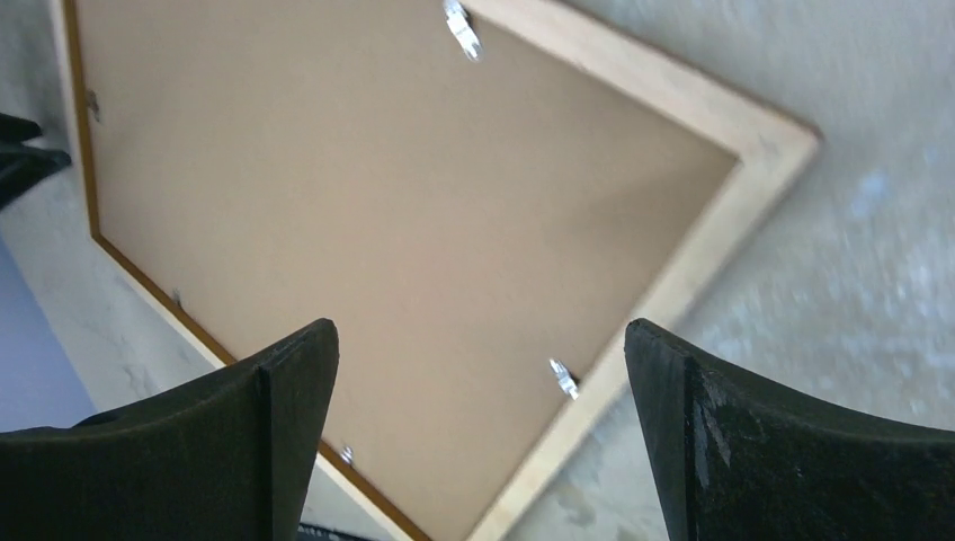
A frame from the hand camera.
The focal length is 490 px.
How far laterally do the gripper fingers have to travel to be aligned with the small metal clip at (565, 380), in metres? Around 0.040 m right.
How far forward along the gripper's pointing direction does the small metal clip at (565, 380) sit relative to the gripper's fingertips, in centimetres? 2.8 cm forward.
